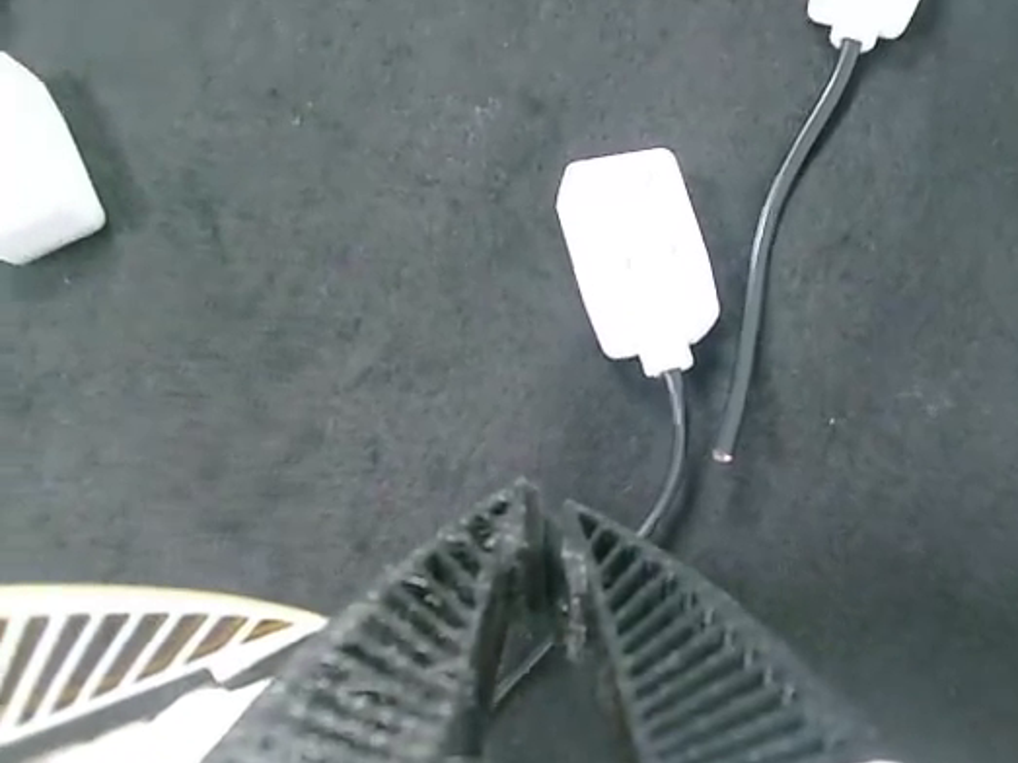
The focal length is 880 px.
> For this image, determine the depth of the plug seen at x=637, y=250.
around 204 millimeters
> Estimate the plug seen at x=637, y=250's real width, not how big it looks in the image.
around 31 millimeters
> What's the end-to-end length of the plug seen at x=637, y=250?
around 52 millimeters
